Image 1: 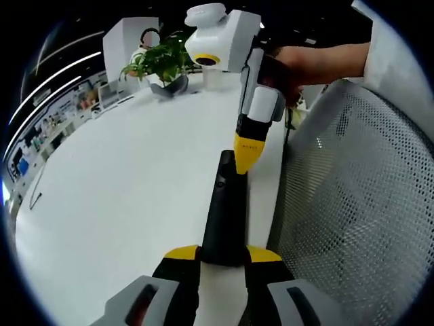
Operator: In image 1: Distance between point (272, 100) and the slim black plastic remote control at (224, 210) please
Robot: ~11.1 cm
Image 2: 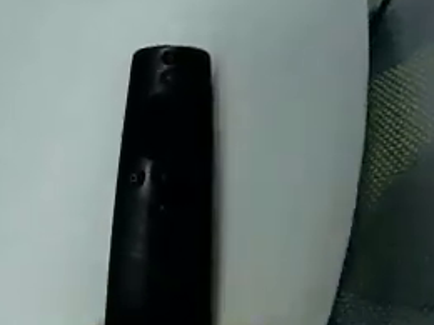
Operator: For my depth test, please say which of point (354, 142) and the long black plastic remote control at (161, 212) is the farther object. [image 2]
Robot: point (354, 142)
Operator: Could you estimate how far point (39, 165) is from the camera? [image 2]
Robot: ~14.4 cm
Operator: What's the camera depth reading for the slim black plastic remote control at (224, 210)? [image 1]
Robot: ~14.0 cm
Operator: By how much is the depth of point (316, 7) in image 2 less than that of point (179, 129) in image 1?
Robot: 8.9 cm
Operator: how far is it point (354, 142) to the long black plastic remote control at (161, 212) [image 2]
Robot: ~10.7 cm
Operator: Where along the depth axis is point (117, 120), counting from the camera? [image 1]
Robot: ~41.0 cm
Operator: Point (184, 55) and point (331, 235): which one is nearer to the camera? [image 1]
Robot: point (331, 235)
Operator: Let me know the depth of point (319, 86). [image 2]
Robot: ~18.0 cm
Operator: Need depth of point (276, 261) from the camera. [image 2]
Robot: ~14.2 cm
